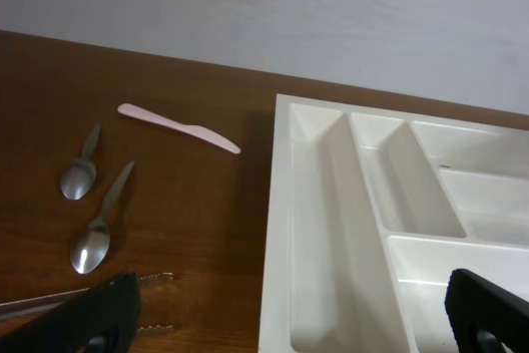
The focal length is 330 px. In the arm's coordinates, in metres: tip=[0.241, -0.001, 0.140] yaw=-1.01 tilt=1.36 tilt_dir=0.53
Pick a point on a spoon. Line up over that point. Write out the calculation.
Spoon: at (88, 252)
Where the gripper would land: below the picture
Gap right in the picture ≈ -0.138 m
Gap up in the picture ≈ 0.103 m
Picture right, in the arm's axes = (cos(yaw), sin(yaw)) = (cos(-1.01), sin(-1.01)) = (0.532, -0.847)
Picture up, in the arm's axes = (-sin(yaw), cos(yaw)) = (0.847, 0.532)
Move = gap right · picture right + gap up · picture up = -0.138 · (0.532, -0.847) + 0.103 · (0.847, 0.532) = (0.014, 0.172) m
Target = tip + move = (0.241, -0.001) + (0.014, 0.172) = (0.255, 0.171) m
Distance to move = √(0.014² + 0.172²) = 0.173 m
Lined up before the move (within 0.02 m)? 0.173 ≥ 0.02, so no
